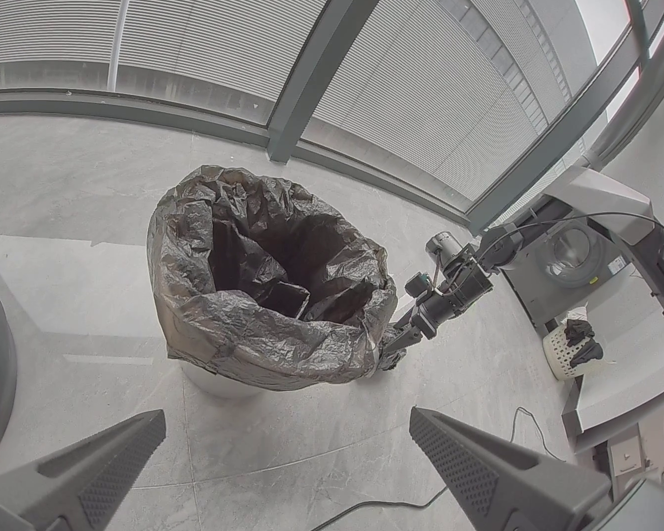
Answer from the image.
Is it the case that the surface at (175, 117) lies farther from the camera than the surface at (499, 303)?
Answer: No
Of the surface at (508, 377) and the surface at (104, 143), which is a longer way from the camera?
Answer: surface at (508, 377)
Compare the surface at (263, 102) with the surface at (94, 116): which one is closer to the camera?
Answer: surface at (94, 116)
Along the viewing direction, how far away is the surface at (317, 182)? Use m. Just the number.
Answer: 0.914
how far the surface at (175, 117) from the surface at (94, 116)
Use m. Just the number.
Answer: 0.265
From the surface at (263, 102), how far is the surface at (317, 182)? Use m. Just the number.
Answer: 0.351
